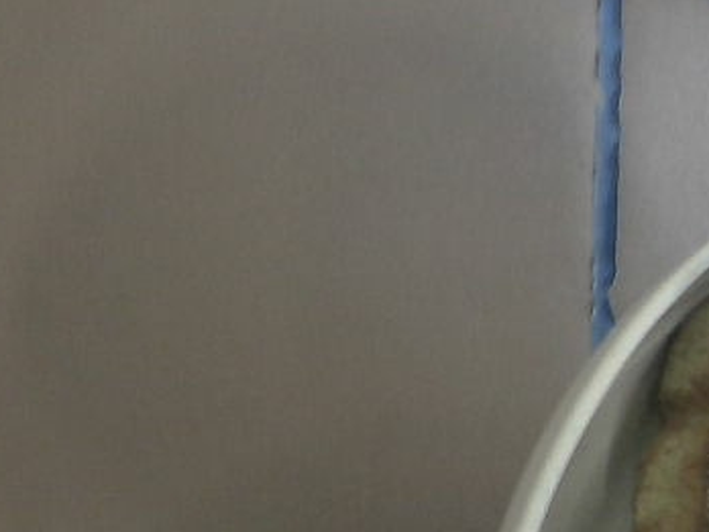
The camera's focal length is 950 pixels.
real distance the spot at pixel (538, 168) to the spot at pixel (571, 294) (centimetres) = 4
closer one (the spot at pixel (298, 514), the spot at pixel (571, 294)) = spot at pixel (298, 514)
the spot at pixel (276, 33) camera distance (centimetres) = 25
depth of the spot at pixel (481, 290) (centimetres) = 27
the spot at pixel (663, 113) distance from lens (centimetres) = 30
